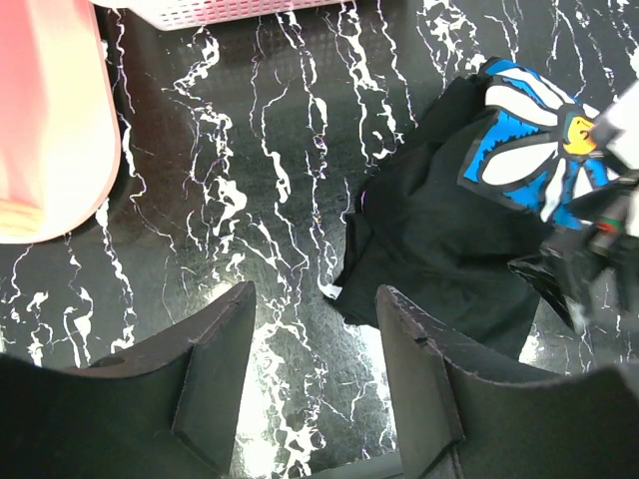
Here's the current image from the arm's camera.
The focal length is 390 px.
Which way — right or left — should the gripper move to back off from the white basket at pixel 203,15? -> Right
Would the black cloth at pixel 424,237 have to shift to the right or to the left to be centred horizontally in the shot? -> Left
